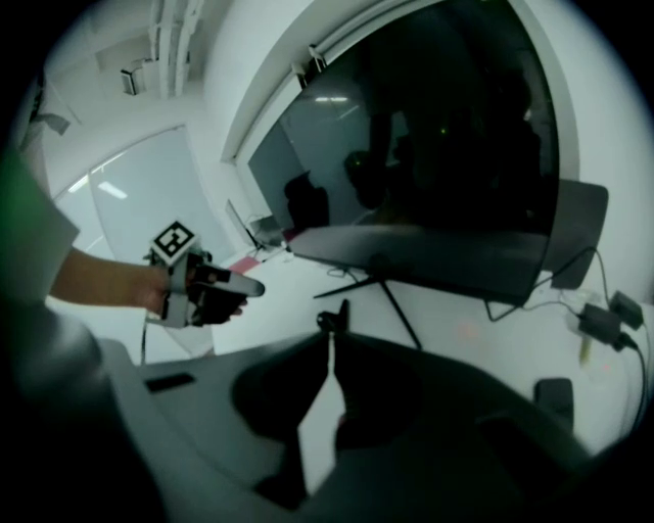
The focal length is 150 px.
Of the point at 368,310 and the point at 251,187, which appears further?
the point at 251,187

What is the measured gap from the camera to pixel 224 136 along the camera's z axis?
101.5 cm

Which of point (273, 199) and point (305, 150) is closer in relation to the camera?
point (305, 150)

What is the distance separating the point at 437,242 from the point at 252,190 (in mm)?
1680

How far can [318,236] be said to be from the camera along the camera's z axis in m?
0.38

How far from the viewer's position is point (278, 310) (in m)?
0.48

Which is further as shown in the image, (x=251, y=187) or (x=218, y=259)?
(x=218, y=259)

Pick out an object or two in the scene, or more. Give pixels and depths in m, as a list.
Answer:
- clip (334, 319): 0.353 m

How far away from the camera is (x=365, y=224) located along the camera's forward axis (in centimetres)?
25.5

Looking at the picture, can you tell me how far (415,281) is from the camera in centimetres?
24.9

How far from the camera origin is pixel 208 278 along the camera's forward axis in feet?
0.63

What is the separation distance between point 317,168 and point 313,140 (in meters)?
0.05

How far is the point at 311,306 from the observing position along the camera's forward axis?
44.8 centimetres

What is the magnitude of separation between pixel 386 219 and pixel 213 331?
688 millimetres

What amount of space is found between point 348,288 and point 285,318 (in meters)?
0.21

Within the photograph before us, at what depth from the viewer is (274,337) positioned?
0.38 meters

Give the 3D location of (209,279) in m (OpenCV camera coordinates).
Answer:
(-0.178, 0.030, 0.192)

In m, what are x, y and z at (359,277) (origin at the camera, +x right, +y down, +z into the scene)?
(0.090, 0.060, 0.491)
